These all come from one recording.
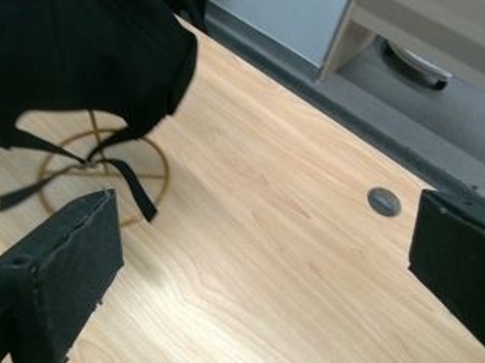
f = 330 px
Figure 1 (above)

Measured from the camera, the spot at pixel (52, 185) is 38.9 cm away.
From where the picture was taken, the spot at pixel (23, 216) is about 36.1 cm away.
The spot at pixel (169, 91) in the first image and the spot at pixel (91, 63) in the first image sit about 6.6 cm from each other.
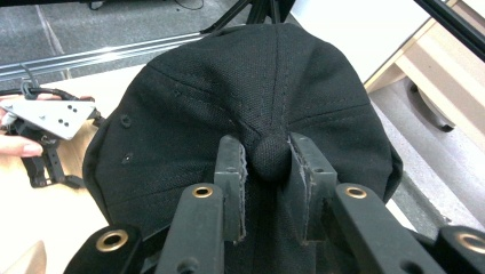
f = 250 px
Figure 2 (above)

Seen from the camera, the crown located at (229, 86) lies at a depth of 10.9 cm.
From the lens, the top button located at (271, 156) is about 9.4 cm away.
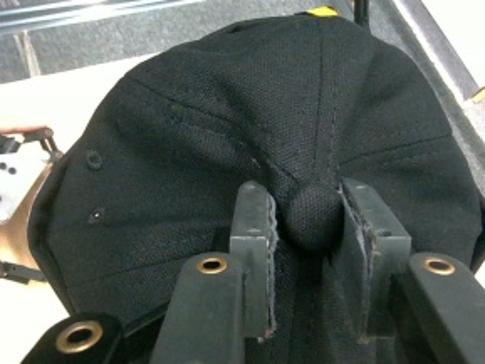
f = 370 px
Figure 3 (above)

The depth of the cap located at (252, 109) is 11.2 cm.
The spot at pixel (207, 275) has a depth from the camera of 6.8 cm.
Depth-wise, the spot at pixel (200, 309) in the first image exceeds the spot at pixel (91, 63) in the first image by 11.8 cm.
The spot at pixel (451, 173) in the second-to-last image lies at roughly 144.6 cm from the camera.
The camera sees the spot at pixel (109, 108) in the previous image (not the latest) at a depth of 45.0 cm.
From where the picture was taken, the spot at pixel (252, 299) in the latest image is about 7.8 cm away.
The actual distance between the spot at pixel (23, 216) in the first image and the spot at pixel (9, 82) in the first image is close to 20.3 cm.
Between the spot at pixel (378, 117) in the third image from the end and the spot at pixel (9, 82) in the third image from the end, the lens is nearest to the spot at pixel (9, 82) in the third image from the end.
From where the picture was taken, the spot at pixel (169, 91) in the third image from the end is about 27.1 cm away.
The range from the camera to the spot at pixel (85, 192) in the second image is 37.0 cm.
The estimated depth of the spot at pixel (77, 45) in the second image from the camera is 123.7 cm.
